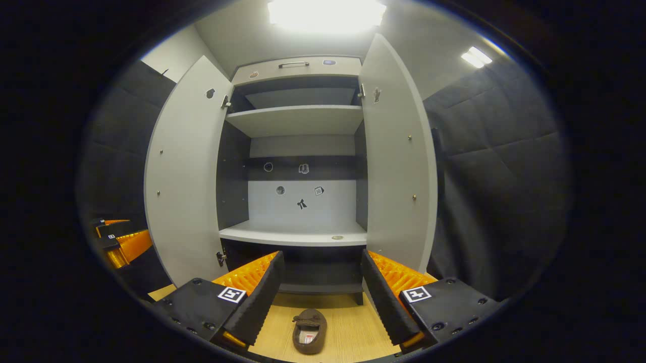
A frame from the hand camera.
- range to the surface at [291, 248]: 676 millimetres
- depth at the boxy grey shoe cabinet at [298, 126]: 604 millimetres
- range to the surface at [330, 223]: 673 millimetres
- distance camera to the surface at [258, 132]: 643 millimetres
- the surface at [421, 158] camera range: 179 millimetres
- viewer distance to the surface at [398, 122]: 233 millimetres
